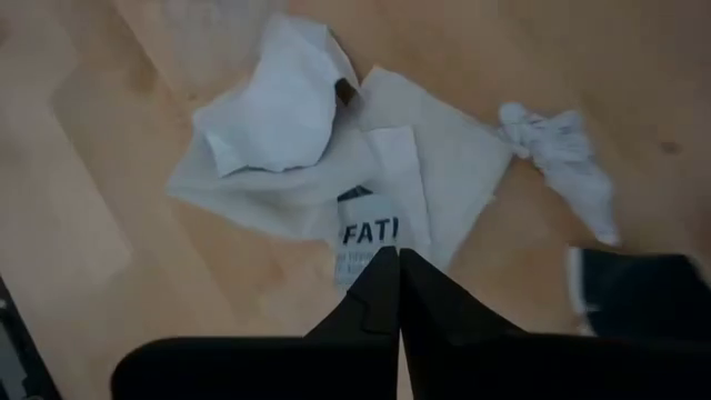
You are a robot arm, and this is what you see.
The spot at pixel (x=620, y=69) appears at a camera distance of 0.163 m.
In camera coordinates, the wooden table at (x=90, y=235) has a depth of 0.248 m.
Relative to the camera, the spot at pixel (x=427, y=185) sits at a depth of 0.186 m.
